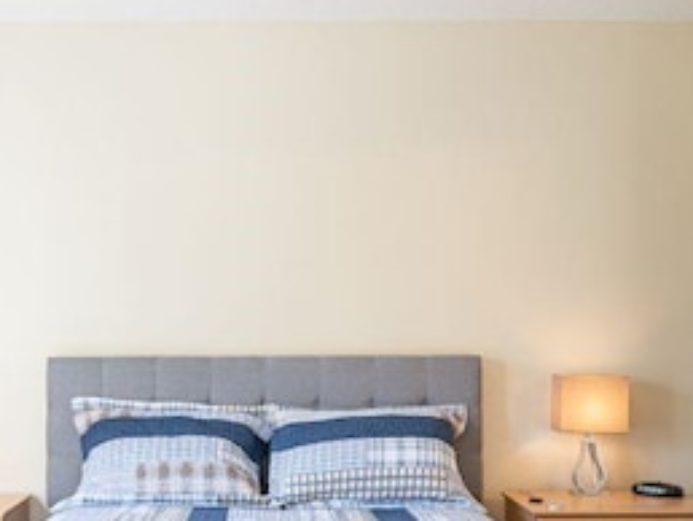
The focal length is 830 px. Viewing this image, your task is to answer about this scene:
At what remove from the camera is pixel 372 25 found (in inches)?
134

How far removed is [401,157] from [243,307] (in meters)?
0.87

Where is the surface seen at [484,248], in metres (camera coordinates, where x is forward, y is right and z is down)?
(3.35, 0.54, -0.04)

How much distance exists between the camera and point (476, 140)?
340cm

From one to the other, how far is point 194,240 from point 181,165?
0.30m

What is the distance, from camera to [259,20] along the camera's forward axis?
3376mm

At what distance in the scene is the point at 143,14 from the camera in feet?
10.9

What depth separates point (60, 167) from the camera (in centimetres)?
328

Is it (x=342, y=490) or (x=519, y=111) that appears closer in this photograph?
(x=342, y=490)

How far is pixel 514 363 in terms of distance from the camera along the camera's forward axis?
3314 mm

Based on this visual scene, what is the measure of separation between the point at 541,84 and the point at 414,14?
0.57 meters

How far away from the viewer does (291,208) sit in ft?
10.9

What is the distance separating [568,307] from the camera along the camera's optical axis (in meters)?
3.35

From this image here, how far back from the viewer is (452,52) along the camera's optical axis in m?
3.43

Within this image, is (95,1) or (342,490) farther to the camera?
(95,1)

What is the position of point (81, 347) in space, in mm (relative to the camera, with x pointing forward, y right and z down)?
(3200, -1042, 347)

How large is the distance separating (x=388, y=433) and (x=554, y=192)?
4.07ft

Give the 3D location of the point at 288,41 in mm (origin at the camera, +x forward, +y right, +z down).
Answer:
(3393, -236, -851)

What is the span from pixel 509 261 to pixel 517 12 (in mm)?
969

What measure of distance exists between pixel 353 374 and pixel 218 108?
1177 millimetres
